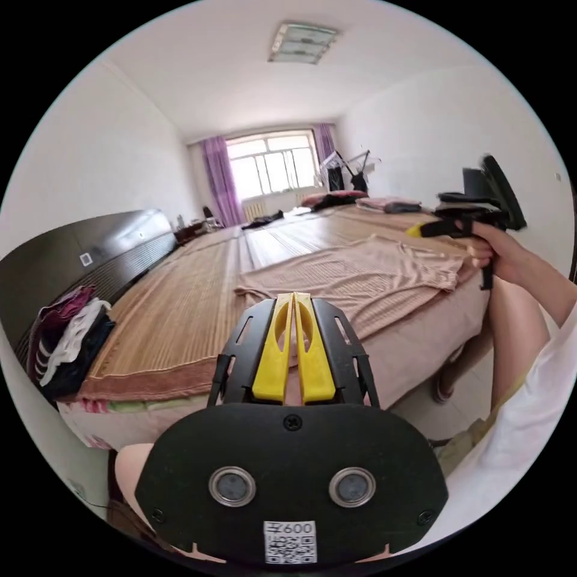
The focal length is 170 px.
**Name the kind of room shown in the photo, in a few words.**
a bedroom

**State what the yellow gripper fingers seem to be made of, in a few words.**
plastic

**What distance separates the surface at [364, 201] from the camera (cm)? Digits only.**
124.6

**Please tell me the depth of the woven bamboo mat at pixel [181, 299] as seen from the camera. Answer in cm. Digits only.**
60.8

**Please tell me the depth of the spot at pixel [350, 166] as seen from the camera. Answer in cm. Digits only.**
300.1

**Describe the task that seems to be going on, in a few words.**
folding clothes

